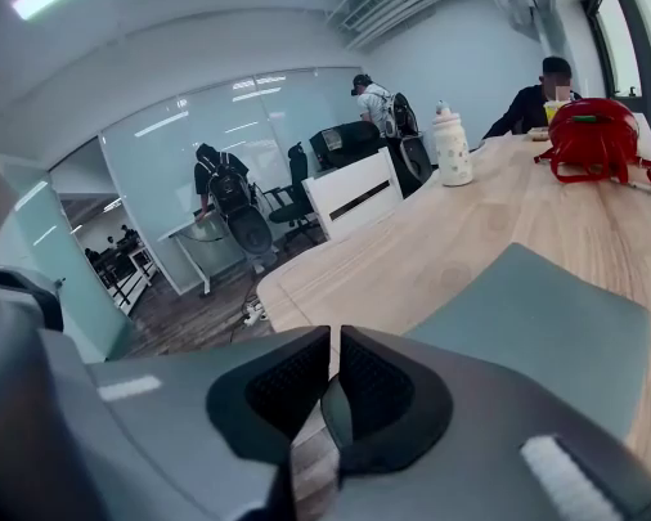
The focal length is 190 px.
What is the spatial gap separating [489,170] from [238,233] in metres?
1.615

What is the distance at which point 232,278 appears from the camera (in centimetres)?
221.2

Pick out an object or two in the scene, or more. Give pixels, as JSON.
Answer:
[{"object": "notebook", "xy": [540, 318]}]

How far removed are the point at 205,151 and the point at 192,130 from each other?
0.943 m

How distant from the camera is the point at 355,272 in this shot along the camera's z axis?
0.872 feet

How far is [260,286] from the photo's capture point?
0.330 m

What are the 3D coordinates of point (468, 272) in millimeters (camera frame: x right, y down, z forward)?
(154, 17, 181)

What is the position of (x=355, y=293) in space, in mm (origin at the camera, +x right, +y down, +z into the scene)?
(35, 40, 229)

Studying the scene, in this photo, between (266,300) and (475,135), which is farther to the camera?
(475,135)

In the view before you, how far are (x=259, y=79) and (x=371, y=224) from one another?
316.6 cm

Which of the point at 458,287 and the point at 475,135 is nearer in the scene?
the point at 458,287

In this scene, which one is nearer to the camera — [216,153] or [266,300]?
[266,300]

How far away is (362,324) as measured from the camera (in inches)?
7.43

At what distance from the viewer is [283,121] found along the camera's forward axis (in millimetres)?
2396

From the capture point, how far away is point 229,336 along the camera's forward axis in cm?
138.5

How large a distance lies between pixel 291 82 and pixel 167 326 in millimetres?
3651

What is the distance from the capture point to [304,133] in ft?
8.540

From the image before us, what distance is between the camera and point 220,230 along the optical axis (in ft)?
7.697
